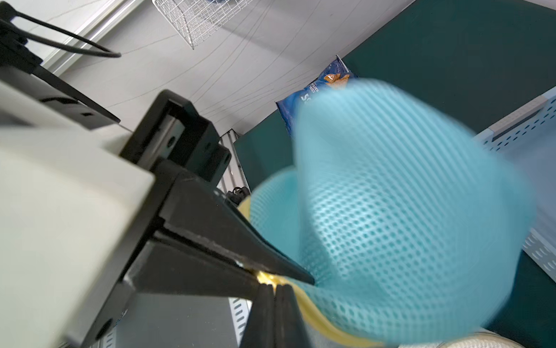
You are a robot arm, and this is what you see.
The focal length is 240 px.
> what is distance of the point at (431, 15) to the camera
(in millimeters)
623 millimeters.
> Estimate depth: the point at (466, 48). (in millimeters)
539 millimeters.
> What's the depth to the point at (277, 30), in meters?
0.584 meters.
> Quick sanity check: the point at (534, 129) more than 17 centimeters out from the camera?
Yes.
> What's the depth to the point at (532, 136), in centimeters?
40.3 centimeters.
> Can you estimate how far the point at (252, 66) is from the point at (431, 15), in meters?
0.483 meters.
